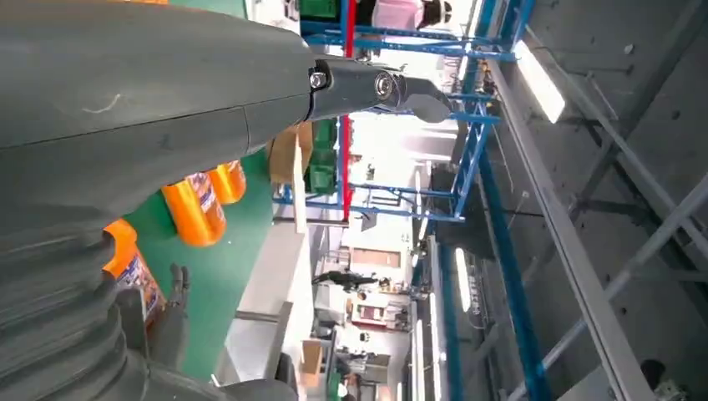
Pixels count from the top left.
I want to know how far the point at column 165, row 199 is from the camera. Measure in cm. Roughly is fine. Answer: 59 cm
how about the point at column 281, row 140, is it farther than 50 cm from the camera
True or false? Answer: true
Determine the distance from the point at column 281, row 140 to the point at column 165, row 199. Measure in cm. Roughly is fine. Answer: 48 cm
